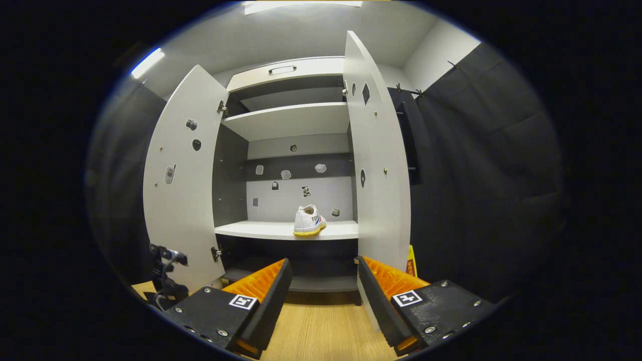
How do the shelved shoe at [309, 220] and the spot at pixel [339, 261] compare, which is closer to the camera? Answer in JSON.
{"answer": "shelved shoe at [309, 220]"}
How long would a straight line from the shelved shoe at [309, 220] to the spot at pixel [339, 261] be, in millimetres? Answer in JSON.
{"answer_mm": 364}
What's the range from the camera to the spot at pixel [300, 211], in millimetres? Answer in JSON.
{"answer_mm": 394}
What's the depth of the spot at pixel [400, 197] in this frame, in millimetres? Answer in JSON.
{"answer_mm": 156}
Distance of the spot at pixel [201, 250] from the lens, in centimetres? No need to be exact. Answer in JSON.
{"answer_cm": 35}
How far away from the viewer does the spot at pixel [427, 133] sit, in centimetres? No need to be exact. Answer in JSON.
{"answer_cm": 86}
